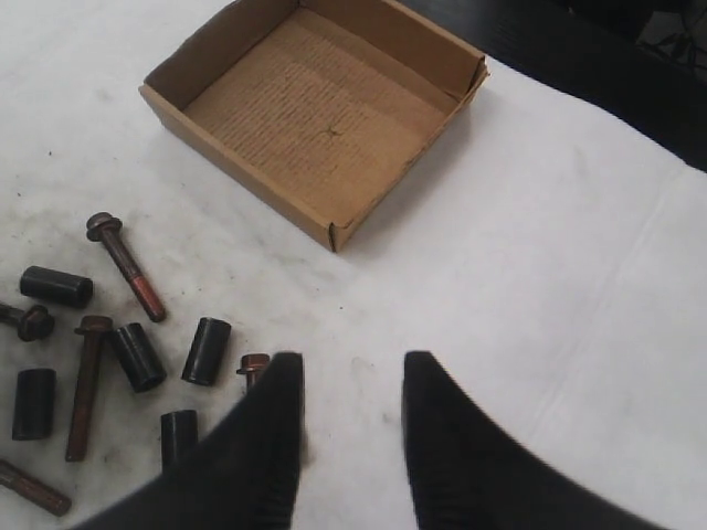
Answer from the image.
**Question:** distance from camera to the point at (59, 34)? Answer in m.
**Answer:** 0.40

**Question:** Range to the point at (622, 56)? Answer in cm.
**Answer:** 40

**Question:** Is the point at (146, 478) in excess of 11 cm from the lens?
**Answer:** yes

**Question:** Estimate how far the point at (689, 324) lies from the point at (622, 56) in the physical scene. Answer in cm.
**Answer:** 20

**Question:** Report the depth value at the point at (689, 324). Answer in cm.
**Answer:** 32

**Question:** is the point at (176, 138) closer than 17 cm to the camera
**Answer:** no

